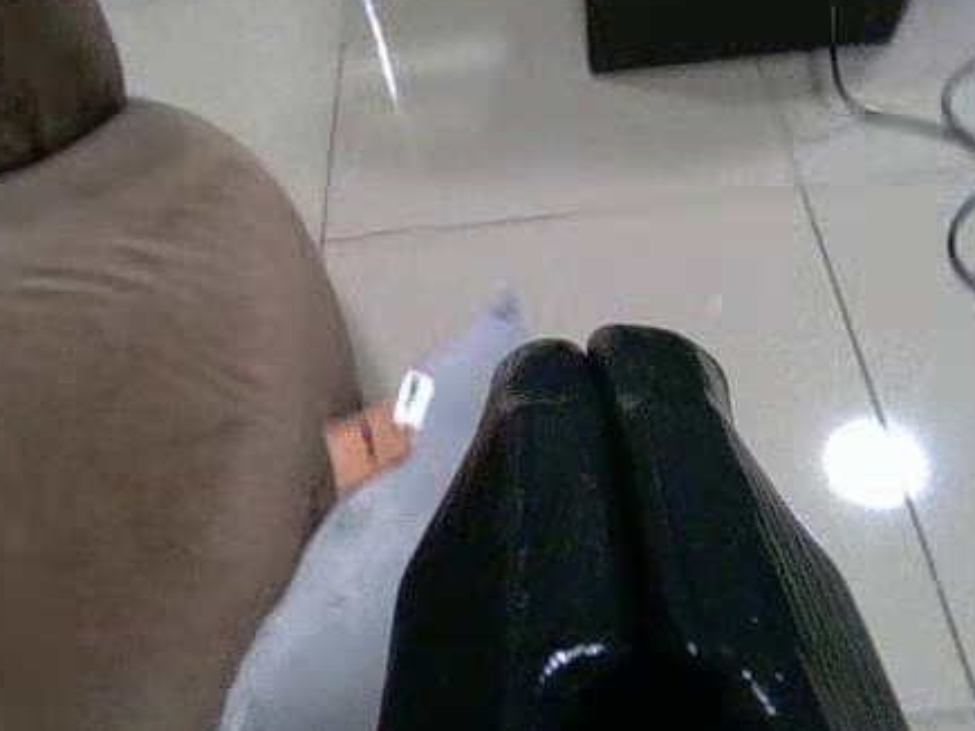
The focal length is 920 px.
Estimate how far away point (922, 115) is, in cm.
104.5
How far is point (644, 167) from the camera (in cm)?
104.1
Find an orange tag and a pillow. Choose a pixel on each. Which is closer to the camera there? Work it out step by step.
Orange tag: at (368, 445), depth ≈ 49.3 cm
Pillow: at (305, 698), depth ≈ 41.4 cm
Compare the depths: 41.4 < 49.3
Closer: pillow
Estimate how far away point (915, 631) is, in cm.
74.9
